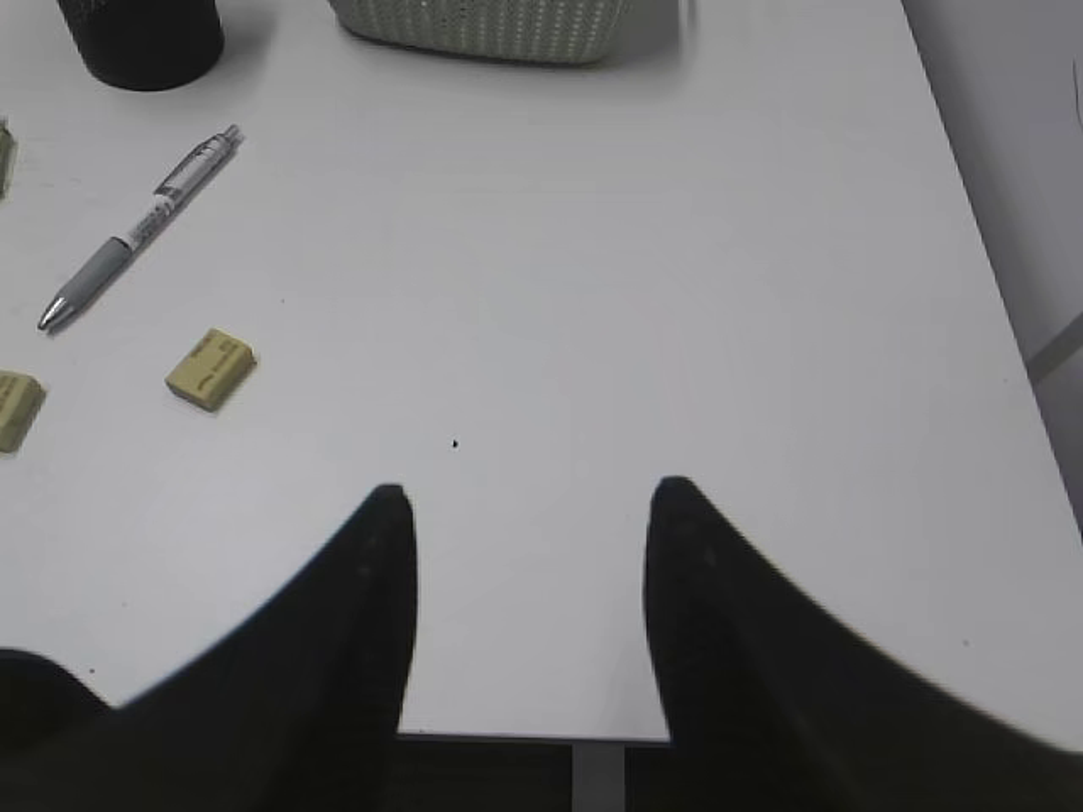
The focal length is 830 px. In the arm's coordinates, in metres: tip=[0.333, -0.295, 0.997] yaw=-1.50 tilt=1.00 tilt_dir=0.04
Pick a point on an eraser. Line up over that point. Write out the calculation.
Eraser: pixel (210, 366)
Where the gripper would land: (508, 765)
Error right in the picture: about -0.126 m
Error up in the picture: about 0.153 m
Picture right, in the arm's axes = (cos(yaw), sin(yaw)) = (cos(-1.50), sin(-1.50)) = (0.071, -0.997)
Picture up, in the arm's axes = (-sin(yaw), cos(yaw)) = (0.997, 0.071)
Move = error right * picture right + error up * picture up = -0.126 * (0.071, -0.997) + 0.153 * (0.997, 0.071) = (0.144, 0.136) m
Target = tip + move = (0.333, -0.295) + (0.144, 0.136) = (0.477, -0.159) m
Length of the move = sqrt(0.144^2 + 0.136^2) = 0.198 m
Already lined up (within 0.02 m)? 0.198 >= 0.02, so no
